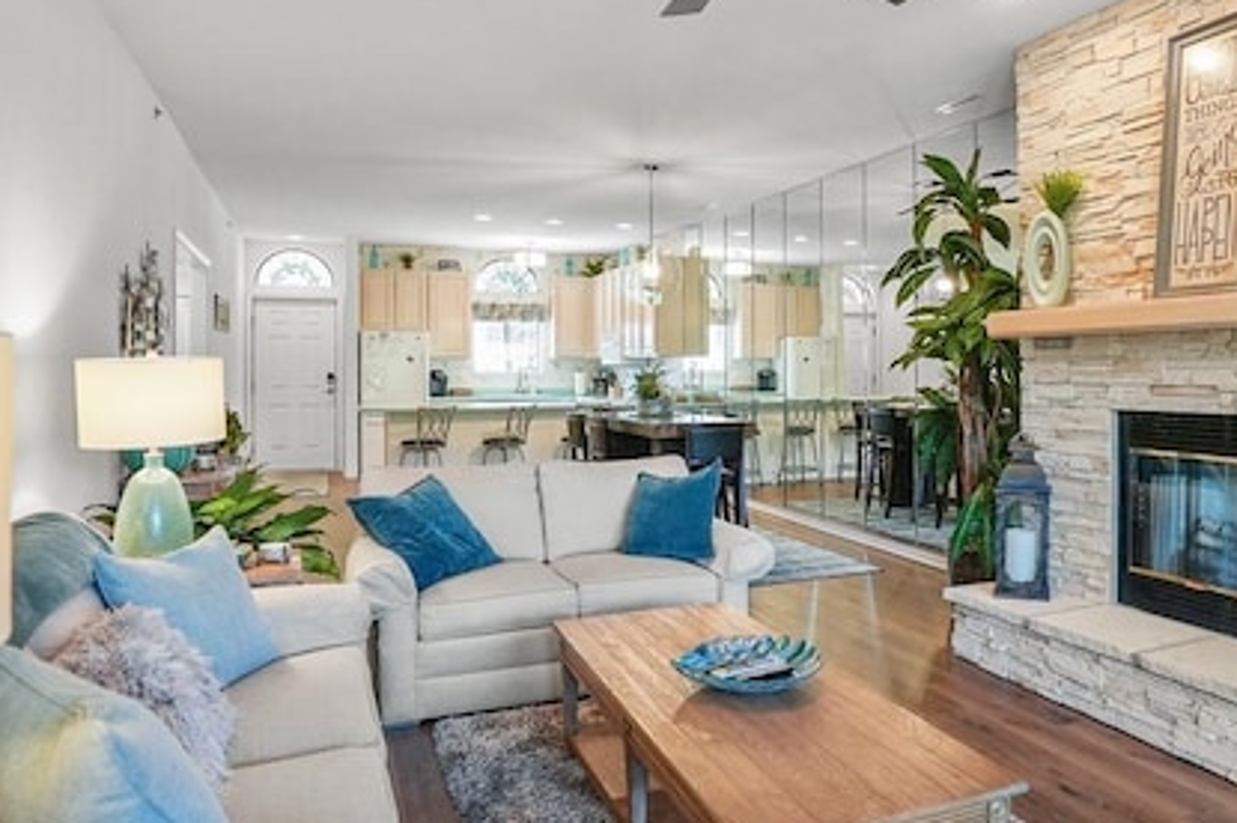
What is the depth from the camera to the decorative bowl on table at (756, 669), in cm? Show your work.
Edges: (674, 667), (820, 658)
Physical size parallel to the image plane ≈ 38.8 cm
Size in pixels = √((820 - 674)² + (667 - 658)²) = 146 px
Focal length ≈ 920 px
Depth = focal length · physical size / size in pixels = 920 · 38.8 / 146 = 244.5 cm
